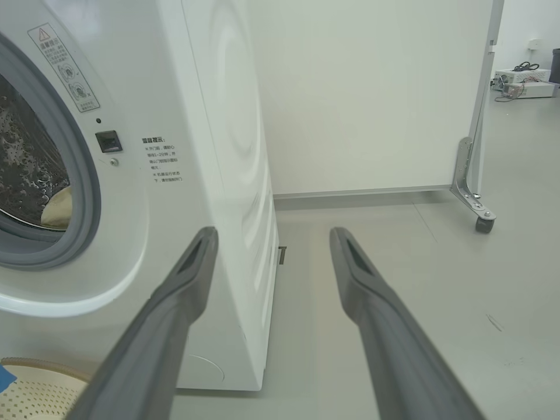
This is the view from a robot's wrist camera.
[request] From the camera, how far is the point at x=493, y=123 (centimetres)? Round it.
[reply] 197 cm, roughly.
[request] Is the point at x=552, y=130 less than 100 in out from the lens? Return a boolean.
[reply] True
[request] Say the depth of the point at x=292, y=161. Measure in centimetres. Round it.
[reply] About 100 cm.
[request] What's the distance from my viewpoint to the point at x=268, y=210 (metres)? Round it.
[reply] Looks like 0.74 m.
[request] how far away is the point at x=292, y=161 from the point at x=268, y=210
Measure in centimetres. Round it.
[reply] The distance is about 31 cm.
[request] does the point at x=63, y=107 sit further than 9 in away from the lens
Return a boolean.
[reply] True
